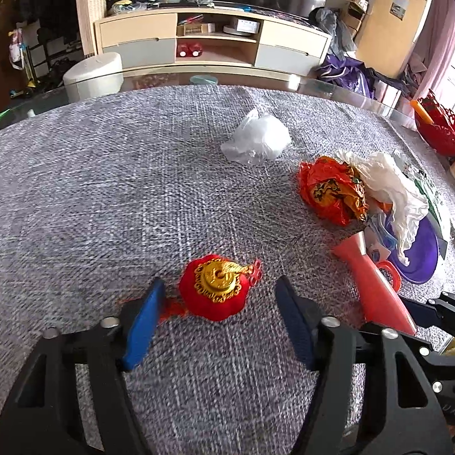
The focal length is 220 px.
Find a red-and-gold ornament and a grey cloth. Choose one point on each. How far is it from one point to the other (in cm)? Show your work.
Red-and-gold ornament: pixel (215, 292), depth ≈ 9.9 cm
Grey cloth: pixel (82, 196), depth ≈ 14.9 cm
Gap across the image ≈ 12.5 cm
Depth gap = 14.9 − 9.9 = 5.0 cm
Straight-line distance = √(gap across the image² + depth gap²) = √(12.5² + 5.0²) = 13.5 cm
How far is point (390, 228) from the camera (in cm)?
13.3
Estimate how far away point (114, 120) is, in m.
0.202
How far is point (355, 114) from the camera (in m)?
0.290
